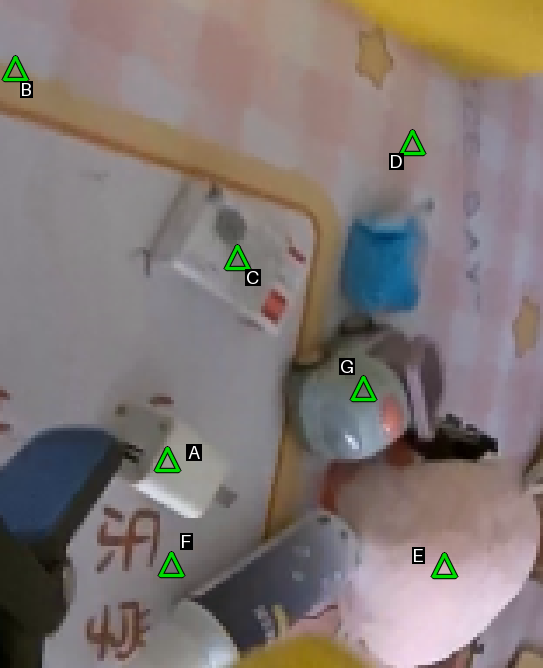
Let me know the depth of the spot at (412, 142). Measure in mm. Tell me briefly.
331 mm.

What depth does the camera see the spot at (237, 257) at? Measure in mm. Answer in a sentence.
It's roughly 251 mm from the lens.

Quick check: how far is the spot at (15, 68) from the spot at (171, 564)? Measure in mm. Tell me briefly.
Just about 179 mm.

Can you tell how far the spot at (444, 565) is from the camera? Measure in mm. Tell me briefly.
275 mm.

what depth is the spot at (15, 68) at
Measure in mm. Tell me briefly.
Approximately 200 mm.

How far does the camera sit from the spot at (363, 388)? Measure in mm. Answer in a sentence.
I'd say 277 mm.

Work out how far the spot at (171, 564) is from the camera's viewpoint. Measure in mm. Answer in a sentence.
The camera is 268 mm from the spot at (171, 564).

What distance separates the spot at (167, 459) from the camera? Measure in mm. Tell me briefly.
Somewhere near 228 mm.

